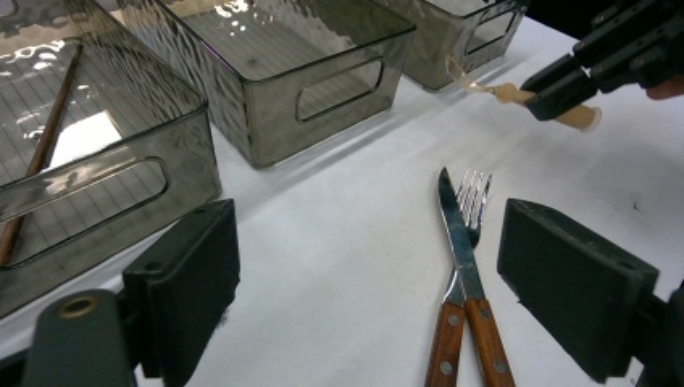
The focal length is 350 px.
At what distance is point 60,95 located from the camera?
0.907 ft

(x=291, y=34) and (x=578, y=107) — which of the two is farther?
(x=291, y=34)

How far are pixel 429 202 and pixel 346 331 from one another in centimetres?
11.5

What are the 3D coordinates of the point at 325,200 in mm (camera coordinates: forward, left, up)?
(249, 11, -6)

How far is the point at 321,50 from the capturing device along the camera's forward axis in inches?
14.59

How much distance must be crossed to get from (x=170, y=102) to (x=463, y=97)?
0.269 meters

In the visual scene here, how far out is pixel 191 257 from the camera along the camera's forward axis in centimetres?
7.0

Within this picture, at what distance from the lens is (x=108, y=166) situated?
163 millimetres

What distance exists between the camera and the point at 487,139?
0.313 metres

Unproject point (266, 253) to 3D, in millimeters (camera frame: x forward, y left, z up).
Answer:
(217, 46, -38)

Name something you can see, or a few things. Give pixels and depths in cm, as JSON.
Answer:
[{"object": "wooden-handled knife", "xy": [457, 234], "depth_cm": 23.2}, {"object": "spoon", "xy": [505, 92], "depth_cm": 26.2}]

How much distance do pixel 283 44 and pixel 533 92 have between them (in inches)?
9.88

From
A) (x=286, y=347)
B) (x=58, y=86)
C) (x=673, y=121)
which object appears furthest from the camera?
(x=673, y=121)

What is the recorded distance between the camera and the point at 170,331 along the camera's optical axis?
64 millimetres

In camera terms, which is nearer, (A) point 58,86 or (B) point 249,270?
(B) point 249,270

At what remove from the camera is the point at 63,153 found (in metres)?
0.247

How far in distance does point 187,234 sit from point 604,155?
368 mm

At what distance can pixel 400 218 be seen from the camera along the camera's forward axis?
0.808ft
